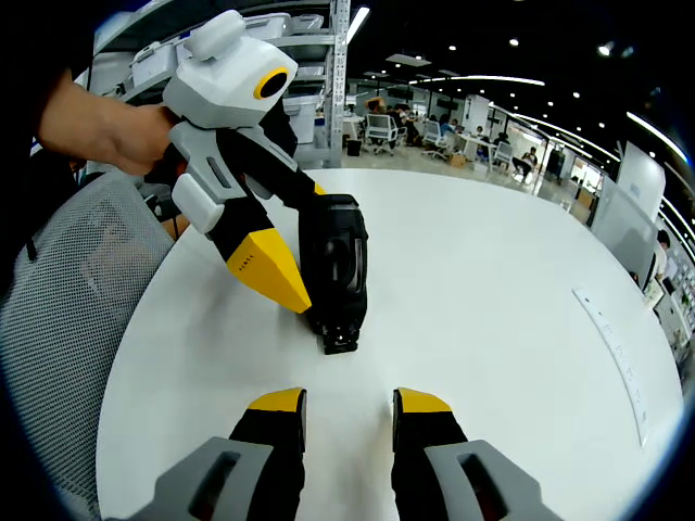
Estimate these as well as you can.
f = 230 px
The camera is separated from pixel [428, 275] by 230 mm.
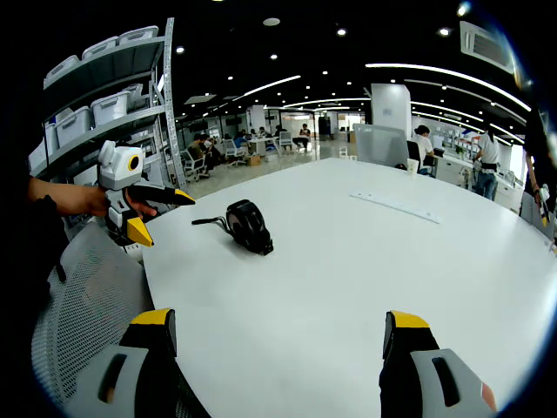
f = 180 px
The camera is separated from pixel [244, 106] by 5120 mm.
